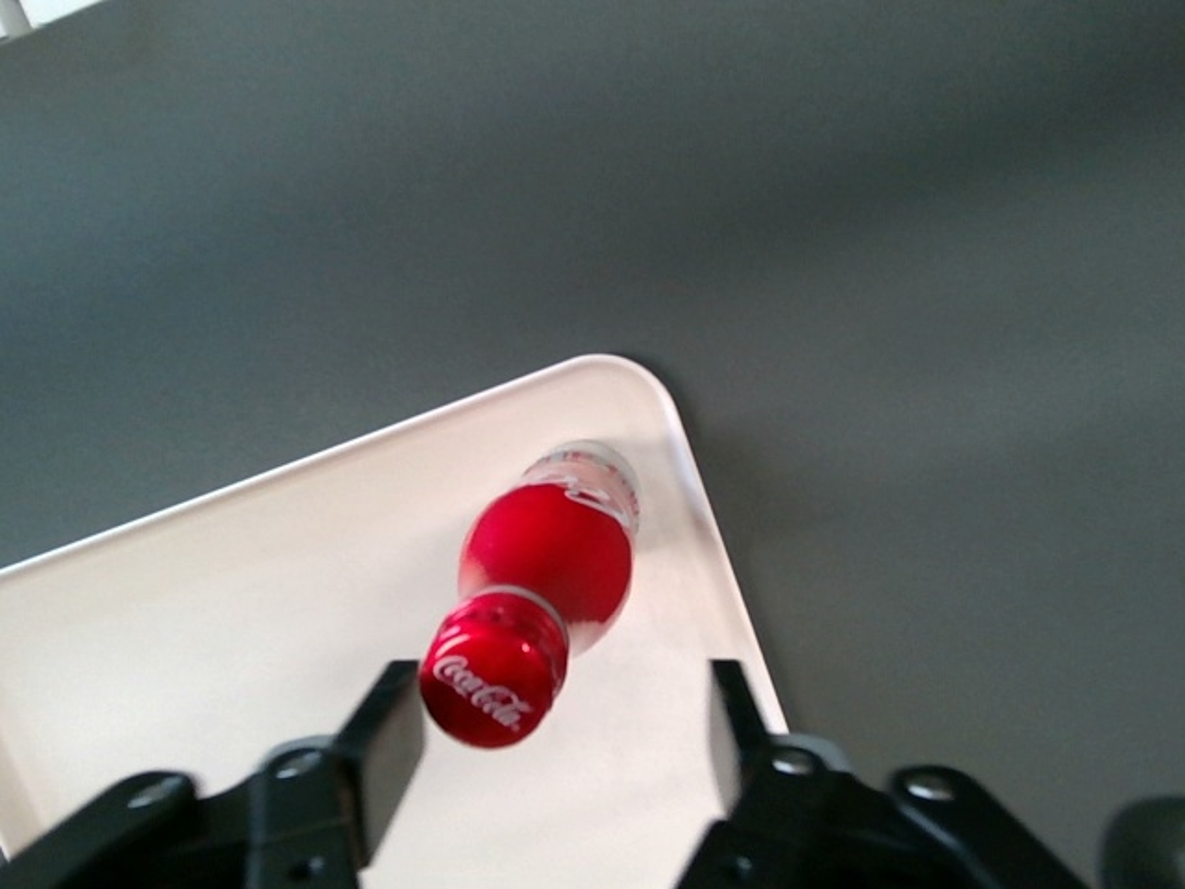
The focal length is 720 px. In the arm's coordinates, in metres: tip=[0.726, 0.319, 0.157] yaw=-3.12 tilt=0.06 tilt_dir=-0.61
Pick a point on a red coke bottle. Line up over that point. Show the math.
Red coke bottle: at (552, 550)
Where the gripper would land: (556, 690)
Gap right in the picture ~ -0.003 m
Gap up in the picture ~ 0.024 m
Picture right, in the arm's axes = (cos(yaw), sin(yaw)) = (cos(-3.12), sin(-3.12)) = (-1.000, -0.022)
Picture up, in the arm's axes = (-sin(yaw), cos(yaw)) = (0.022, -1.000)
Move = gap right * picture right + gap up * picture up = -0.003 * (-1.000, -0.022) + 0.024 * (0.022, -1.000) = (0.004, -0.024) m
Goal = tip + move = (0.726, 0.319) + (0.004, -0.024) = (0.730, 0.295) m
Distance to move = sqrt(0.004**2 + (-0.024)**2) = 0.024 m
Lined up already (within 0.02 m)? 0.024 >= 0.02, so no
